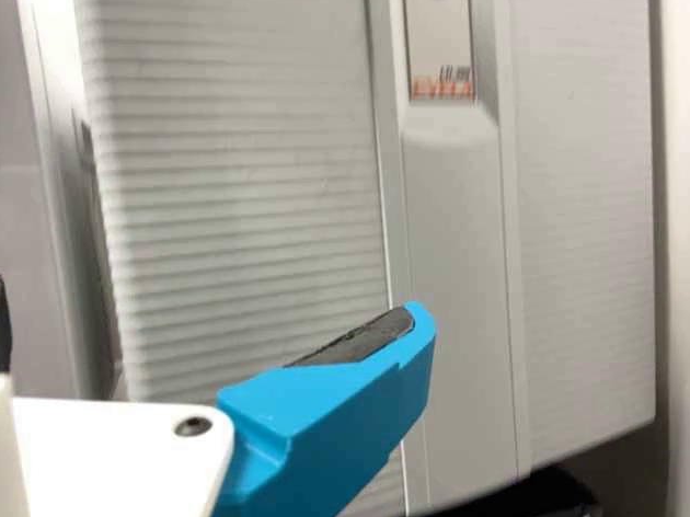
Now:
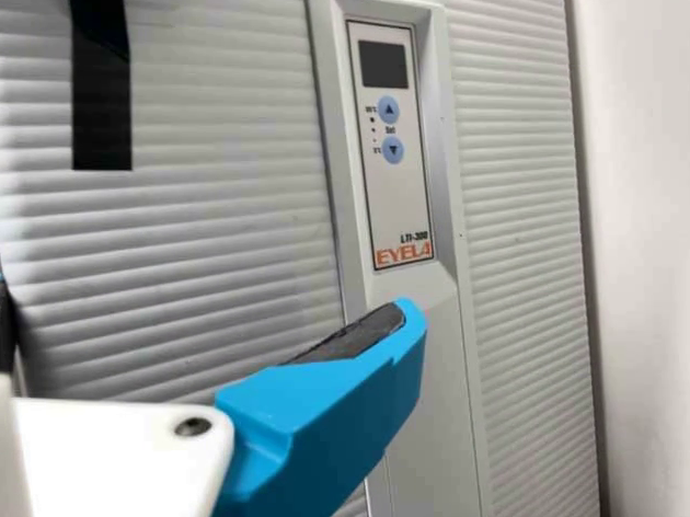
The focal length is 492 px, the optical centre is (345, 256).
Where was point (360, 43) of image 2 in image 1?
out of view
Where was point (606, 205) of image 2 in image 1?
[682, 74]
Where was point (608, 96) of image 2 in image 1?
out of view
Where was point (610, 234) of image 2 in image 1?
[686, 106]
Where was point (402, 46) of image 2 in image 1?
out of view
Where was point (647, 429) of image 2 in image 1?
out of view
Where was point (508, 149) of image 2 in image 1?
[568, 2]
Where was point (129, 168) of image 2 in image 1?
out of view
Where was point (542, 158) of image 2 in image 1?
[609, 17]
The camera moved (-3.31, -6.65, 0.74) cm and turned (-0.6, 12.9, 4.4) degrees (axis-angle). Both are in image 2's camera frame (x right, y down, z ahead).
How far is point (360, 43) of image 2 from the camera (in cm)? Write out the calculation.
Same point in image 1: out of view, so can't triangulate
Estimated depth ≈ 17.3 cm
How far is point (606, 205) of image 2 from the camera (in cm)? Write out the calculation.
Same point in image 1: (682, 74)
Lens distortion: small
With the camera's turn undone = (682, 74) rotated by (0.6, -12.9, -4.4) degrees = (527, 70)
Shift in y = 70 - 205 = -135 px
Pixels from centre = 70 - 256 = -186 px
Depth = (focal length × move down - pixels from centre × move ahead) / shift = (492 × (-6.65) - (-186) × 0.74) / (-135) = (-3271.8 - (-137.64)) / (-135) = -3134.16 / (-135) = 23.2 cm
